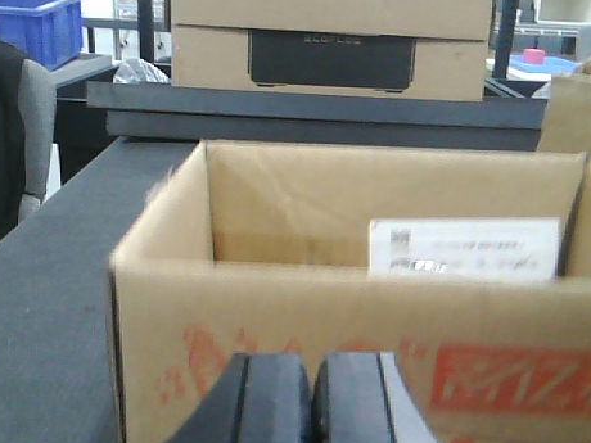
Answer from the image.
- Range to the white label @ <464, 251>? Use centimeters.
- The depth is 33.2 cm.
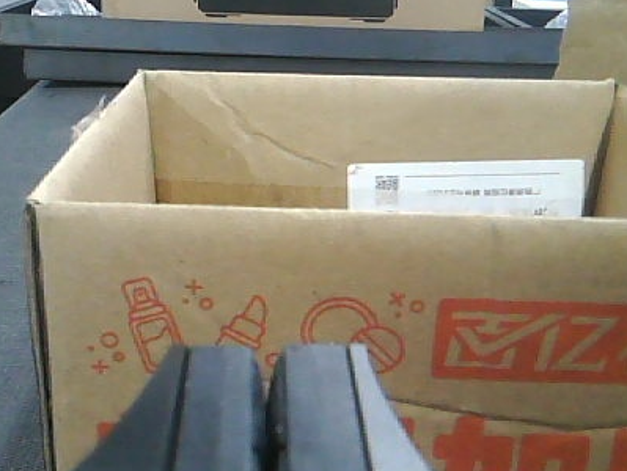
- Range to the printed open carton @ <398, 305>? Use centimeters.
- The depth is 21.2 cm.
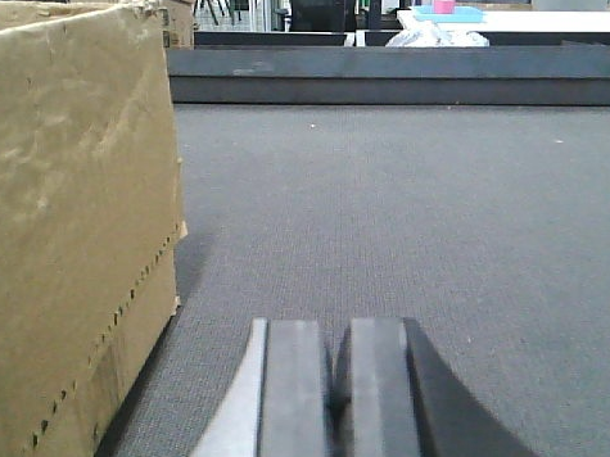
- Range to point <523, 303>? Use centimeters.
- The depth is 43.1 cm.
